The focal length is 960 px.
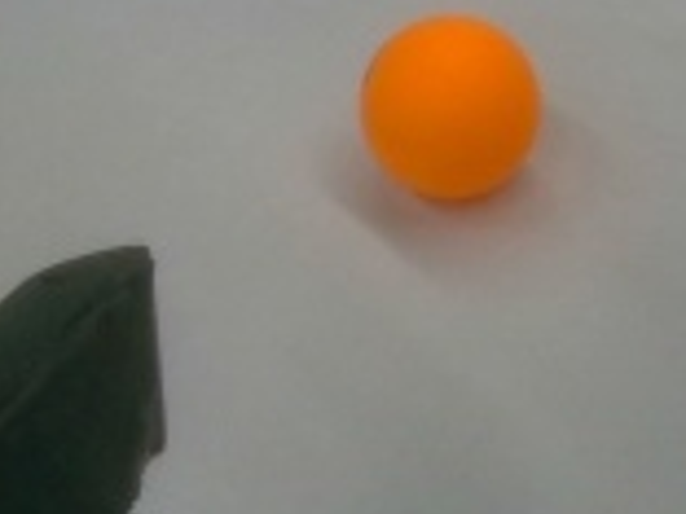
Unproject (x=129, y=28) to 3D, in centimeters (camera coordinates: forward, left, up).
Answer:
(27.0, 5.8, 6.4)

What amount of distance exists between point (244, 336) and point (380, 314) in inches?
1.16

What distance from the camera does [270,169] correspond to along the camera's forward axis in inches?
9.27

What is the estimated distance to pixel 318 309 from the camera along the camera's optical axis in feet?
0.69

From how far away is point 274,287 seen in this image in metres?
0.21

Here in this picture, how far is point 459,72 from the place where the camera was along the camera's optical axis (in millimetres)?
199

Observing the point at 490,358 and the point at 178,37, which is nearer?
the point at 490,358

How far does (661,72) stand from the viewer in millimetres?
248

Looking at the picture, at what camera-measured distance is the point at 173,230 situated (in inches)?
8.90

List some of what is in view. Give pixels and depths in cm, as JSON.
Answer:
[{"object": "ball", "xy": [450, 107], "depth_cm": 19.9}]

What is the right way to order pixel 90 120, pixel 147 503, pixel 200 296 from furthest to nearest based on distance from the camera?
pixel 90 120 > pixel 200 296 > pixel 147 503

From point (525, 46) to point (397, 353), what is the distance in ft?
0.34

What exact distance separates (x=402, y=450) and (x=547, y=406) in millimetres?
31

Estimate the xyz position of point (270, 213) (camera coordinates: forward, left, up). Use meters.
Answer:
(0.227, 0.016, 0.010)

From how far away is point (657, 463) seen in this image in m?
0.18

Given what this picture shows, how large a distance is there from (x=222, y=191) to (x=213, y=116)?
0.03m

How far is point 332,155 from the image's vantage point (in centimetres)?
23.7

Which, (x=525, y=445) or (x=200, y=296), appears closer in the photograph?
(x=525, y=445)
